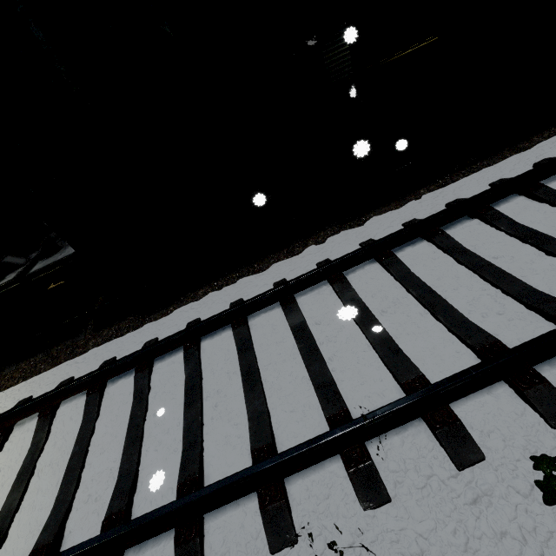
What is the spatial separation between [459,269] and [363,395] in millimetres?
2029

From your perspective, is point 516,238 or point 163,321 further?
point 163,321

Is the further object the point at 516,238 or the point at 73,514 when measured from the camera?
the point at 516,238

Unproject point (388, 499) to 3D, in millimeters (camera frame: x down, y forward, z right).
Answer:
(1647, 2070, 825)

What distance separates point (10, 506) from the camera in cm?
315

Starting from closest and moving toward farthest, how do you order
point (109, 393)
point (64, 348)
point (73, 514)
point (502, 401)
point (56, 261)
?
point (502, 401), point (73, 514), point (109, 393), point (56, 261), point (64, 348)

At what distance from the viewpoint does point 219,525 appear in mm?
2318

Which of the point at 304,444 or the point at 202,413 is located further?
the point at 202,413

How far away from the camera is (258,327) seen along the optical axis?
153 inches

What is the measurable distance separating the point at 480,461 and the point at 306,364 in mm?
1656

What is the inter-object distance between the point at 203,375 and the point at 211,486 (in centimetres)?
145

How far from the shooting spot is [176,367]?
12.7ft

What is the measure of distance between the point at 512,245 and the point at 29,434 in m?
6.92

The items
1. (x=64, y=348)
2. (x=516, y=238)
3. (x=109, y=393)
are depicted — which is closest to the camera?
(x=516, y=238)

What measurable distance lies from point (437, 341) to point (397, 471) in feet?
4.28

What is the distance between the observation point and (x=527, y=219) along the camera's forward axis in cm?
367

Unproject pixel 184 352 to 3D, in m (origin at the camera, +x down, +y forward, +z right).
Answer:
(1.05, 3.91, -1.31)

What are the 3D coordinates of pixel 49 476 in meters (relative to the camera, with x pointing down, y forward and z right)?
(2.37, 3.31, -2.73)

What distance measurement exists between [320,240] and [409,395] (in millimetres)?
3371

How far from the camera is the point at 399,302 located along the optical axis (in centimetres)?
340

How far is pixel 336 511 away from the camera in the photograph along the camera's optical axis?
2.13 metres

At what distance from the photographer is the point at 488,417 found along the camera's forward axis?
224cm

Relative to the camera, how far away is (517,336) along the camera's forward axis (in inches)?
103
